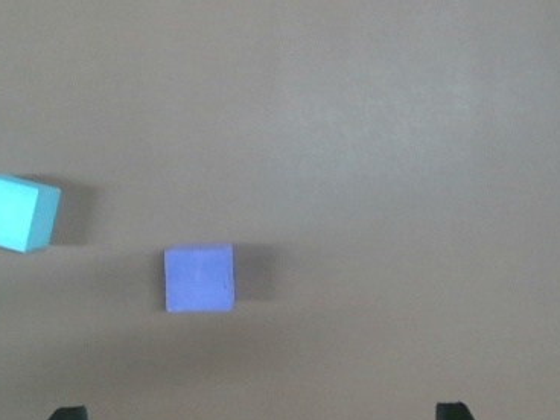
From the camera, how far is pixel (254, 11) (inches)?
23.8 in
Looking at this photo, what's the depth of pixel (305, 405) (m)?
0.621 m
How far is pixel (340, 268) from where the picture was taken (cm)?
61.4 cm
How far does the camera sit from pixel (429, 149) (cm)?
60.6 cm
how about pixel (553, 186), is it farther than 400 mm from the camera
Yes
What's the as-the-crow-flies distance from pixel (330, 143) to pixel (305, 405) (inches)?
10.8 in
